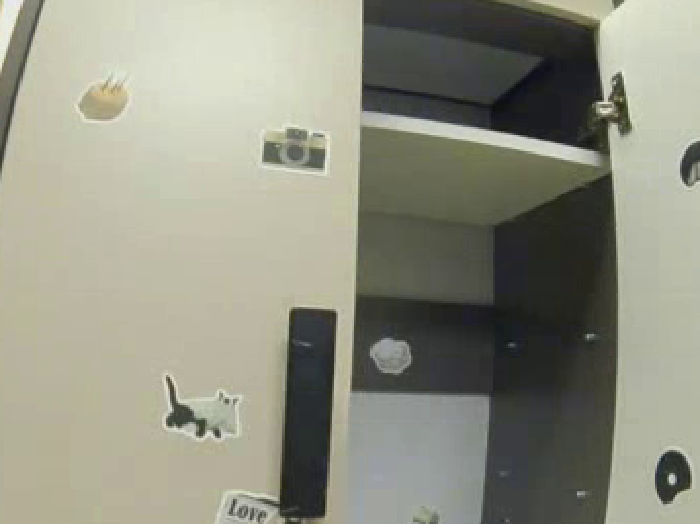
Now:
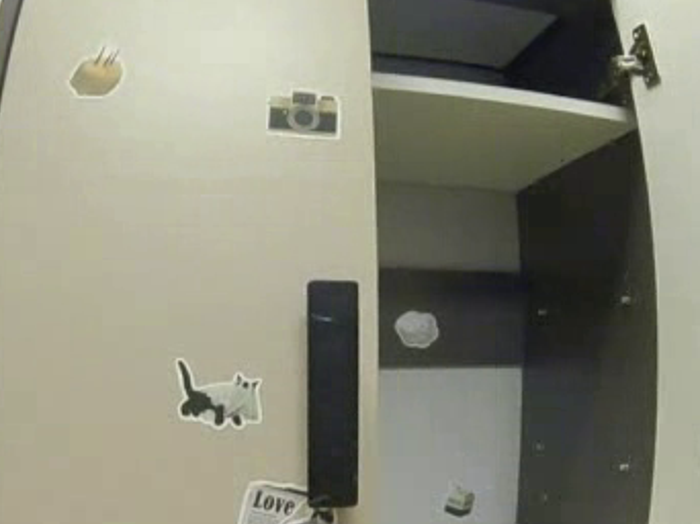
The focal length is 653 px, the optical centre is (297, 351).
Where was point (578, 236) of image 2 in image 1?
[549, 272]
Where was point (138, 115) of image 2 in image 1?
[140, 141]
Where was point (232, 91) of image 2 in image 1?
[230, 123]
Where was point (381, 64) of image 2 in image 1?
[373, 100]
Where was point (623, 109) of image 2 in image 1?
[598, 154]
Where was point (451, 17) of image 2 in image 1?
[444, 56]
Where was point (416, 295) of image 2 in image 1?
[392, 323]
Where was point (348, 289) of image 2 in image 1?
[327, 317]
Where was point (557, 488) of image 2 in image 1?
[519, 512]
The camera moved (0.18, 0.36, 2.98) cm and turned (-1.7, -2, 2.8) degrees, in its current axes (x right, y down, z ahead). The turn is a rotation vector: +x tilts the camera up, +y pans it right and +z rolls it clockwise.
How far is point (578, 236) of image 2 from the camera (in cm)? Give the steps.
Same point in image 1: (549, 272)
Lens distortion: too large to triangulate
Depth by eye ≈ 57.7 cm
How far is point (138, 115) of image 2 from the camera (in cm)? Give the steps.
Same point in image 1: (140, 141)
Lens distortion: too large to triangulate
Depth by eye ≈ 37.8 cm
